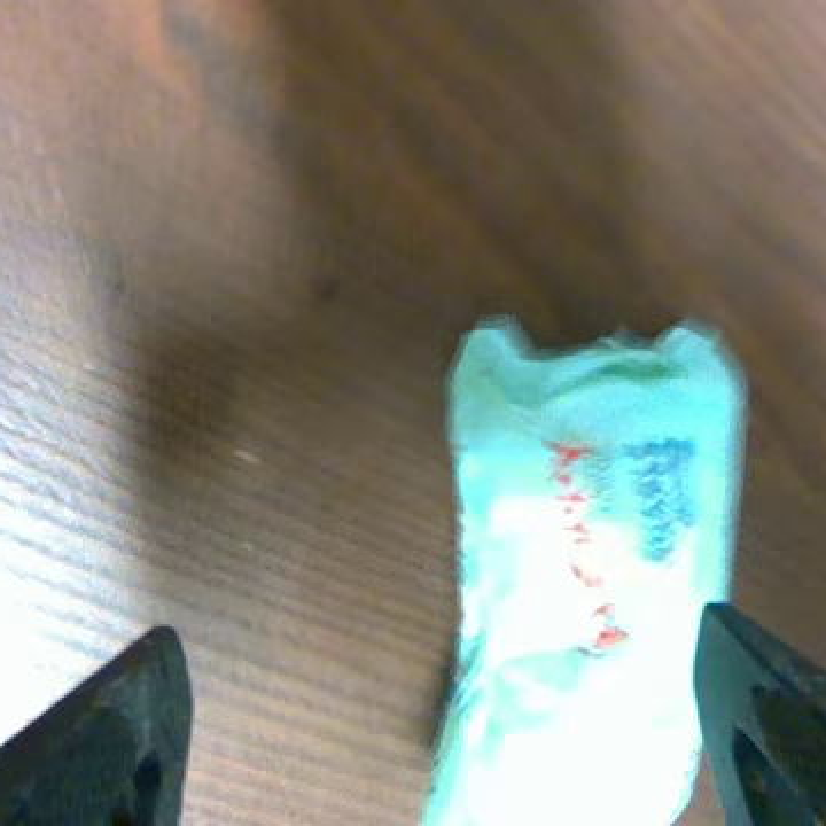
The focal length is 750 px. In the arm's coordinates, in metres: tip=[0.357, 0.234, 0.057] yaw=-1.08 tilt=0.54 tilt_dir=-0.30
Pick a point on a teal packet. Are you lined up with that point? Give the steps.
Teal packet: pixel (572, 622)
Where the gripper would land: (301, 561)
Gap right in the picture ≈ 0.045 m
Gap up in the picture ≈ -0.008 m
Picture right, in the arm's axes = (cos(yaw), sin(yaw)) = (cos(-1.08), sin(-1.08)) = (0.471, -0.882)
Picture up, in the arm's axes = (-sin(yaw), cos(yaw)) = (0.882, 0.471)
Move = gap right * picture right + gap up * picture up = 0.045 * (0.471, -0.882) + (-0.008) * (0.882, 0.471) = (0.014, -0.043) m
Target = tip + move = (0.357, 0.234) + (0.014, -0.043) = (0.371, 0.191) m
Distance to move = sqrt(0.014^2 + (-0.043)^2) = 0.045 m
Lined up (within 0.02 m)? 0.045 >= 0.02, so no
